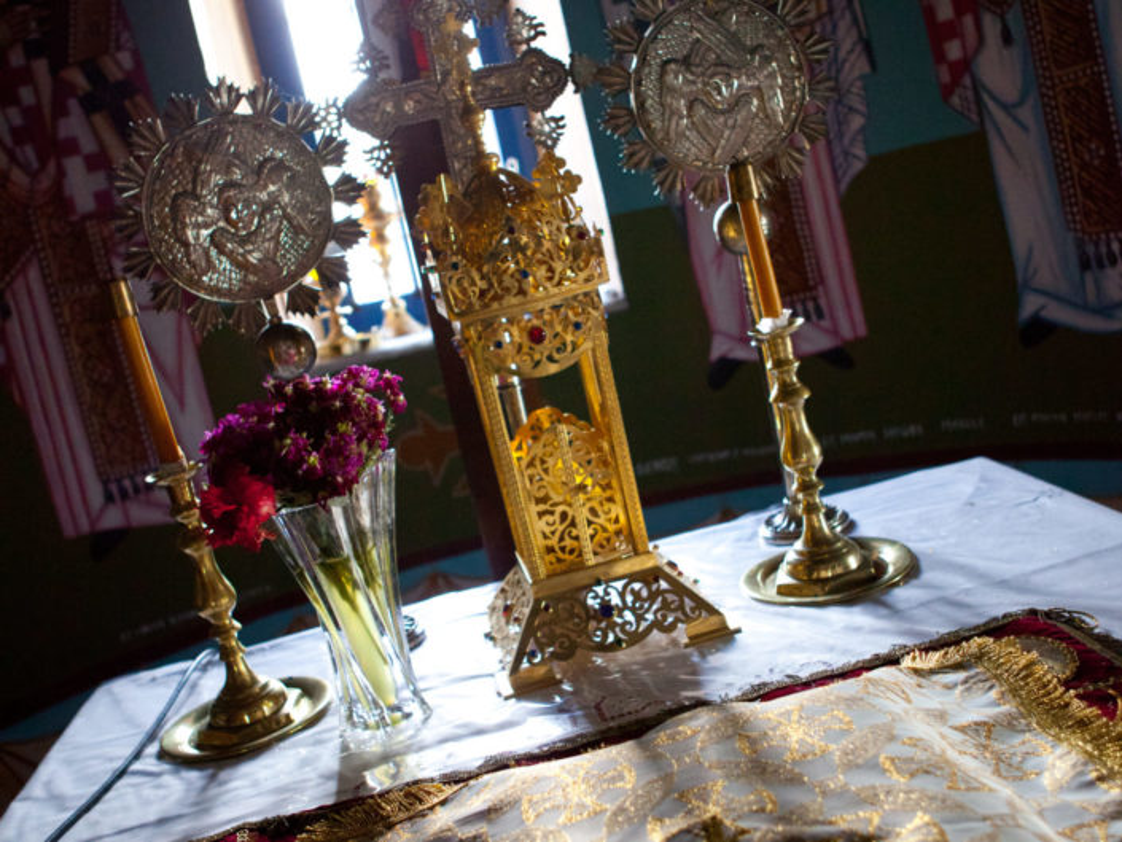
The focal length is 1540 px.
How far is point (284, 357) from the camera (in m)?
1.40
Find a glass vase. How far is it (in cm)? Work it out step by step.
Pixel: (357, 604)
Edge pixels: (338, 498), (382, 740)
Size in pixels = √((382 - 338)² + (740 - 498)²) = 246 px
True size ≈ 19.7 cm
Depth = focal length × true size / size in pixels = 1540 × 19.7 / 246 = 123.3 cm
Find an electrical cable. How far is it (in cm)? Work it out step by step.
Pixel: (131, 753)
Edge pixels: (56, 841), (212, 648)
Size in pixels = √((212 - 56)² + (841 - 648)²) = 248 px
True size ≈ 20.5 cm
Depth = focal length × true size / size in pixels = 1540 × 20.5 / 248 = 127.3 cm
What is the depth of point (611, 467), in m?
1.32
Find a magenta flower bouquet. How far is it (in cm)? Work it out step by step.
Pixel: (293, 449)
Edge pixels: (202, 514), (397, 376)
Size in pixels = √((397 - 202)² + (514 - 376)²) = 239 px
True size ≈ 18.5 cm
Depth = focal length × true size / size in pixels = 1540 × 18.5 / 239 = 119.2 cm
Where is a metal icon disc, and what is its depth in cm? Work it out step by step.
Pixel: (236, 209)
Edge pixels: (144, 187), (330, 229)
Size in pixels = √((330 - 144)² + (229 - 187)²) = 191 px
True size ≈ 16.7 cm
Depth = focal length × true size / size in pixels = 1540 × 16.7 / 191 = 134.6 cm
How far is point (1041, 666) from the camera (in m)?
1.09
